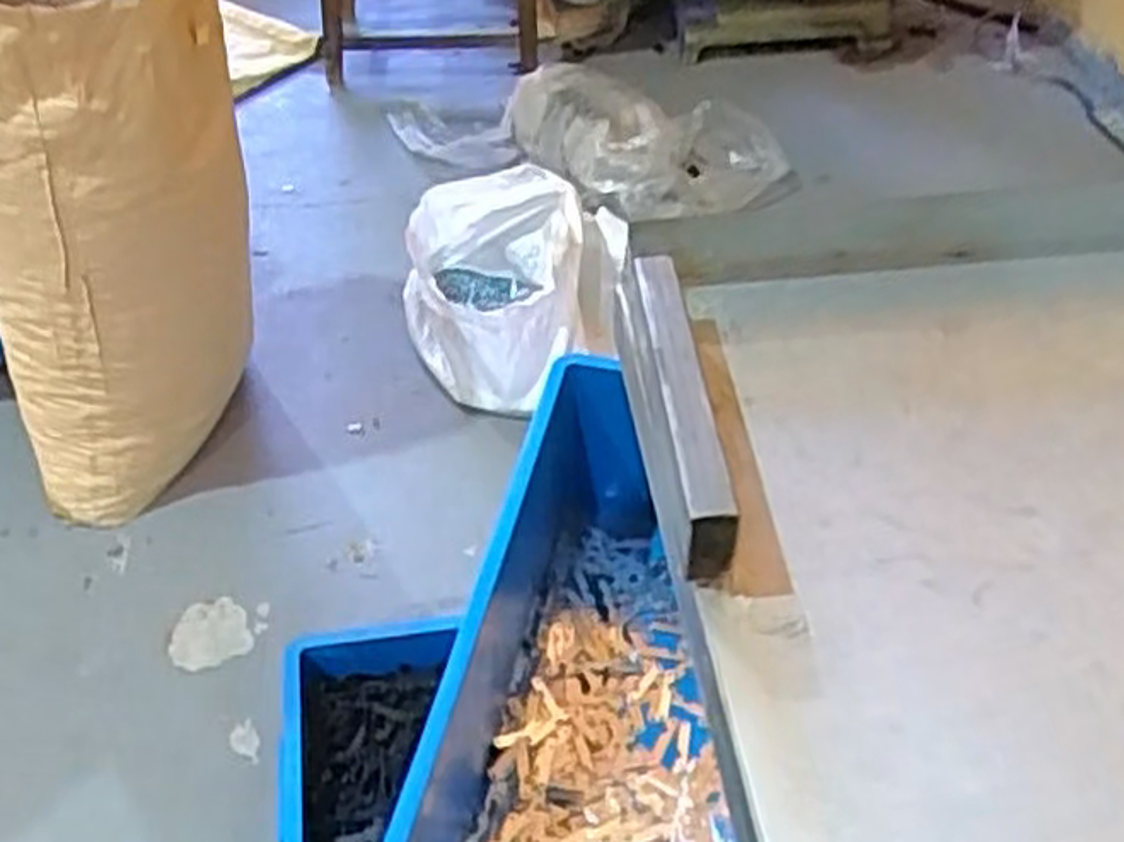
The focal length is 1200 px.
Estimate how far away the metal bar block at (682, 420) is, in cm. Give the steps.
Edge pixels: (651, 255), (720, 580)
Actual size ~ 14.6 cm
Size in the image = sqrt((720 - 651)**2 + (580 - 255)**2) = 332 px
Distance from the camera = focal length * actual size / size in the image = 1200 * 14.6 / 332 = 52.8 cm
